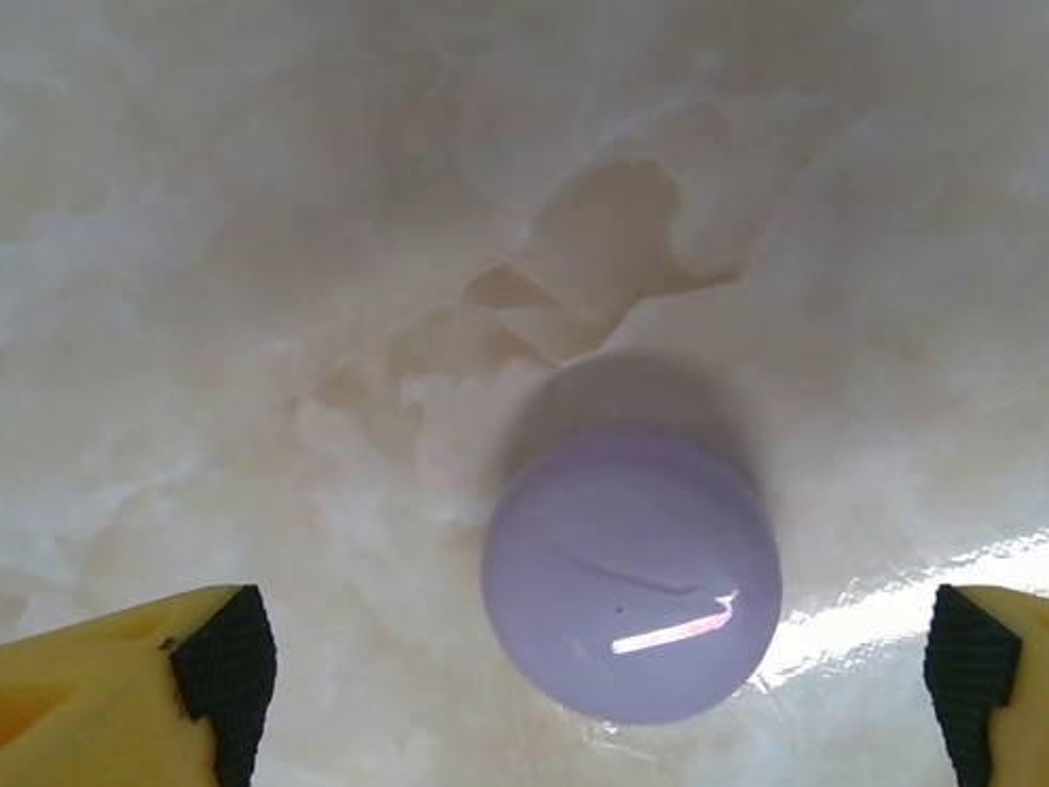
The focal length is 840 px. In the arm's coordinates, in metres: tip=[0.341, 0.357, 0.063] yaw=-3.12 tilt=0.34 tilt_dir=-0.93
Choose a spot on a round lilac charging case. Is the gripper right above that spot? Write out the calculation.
Round lilac charging case: pixel (631, 557)
Where the gripper would land: (649, 498)
Gap right in the picture ≈ -0.002 m
Gap up in the picture ≈ -0.008 m
Picture right, in the arm's axes = (cos(yaw), sin(yaw)) = (cos(-3.12), sin(-3.12)) = (-1.000, -0.022)
Picture up, in the arm's axes = (-sin(yaw), cos(yaw)) = (0.022, -1.000)
Move = gap right · picture right + gap up · picture up = -0.002 · (-1.000, -0.022) + (-0.008) · (0.022, -1.000) = (0.002, 0.008) m
Goal = tip + move = (0.341, 0.357) + (0.002, 0.008) = (0.343, 0.365) m
Distance to move = √(0.002² + 0.008²) = 0.008 m
Lined up (within 0.02 m)? 0.008 < 0.02, so yes
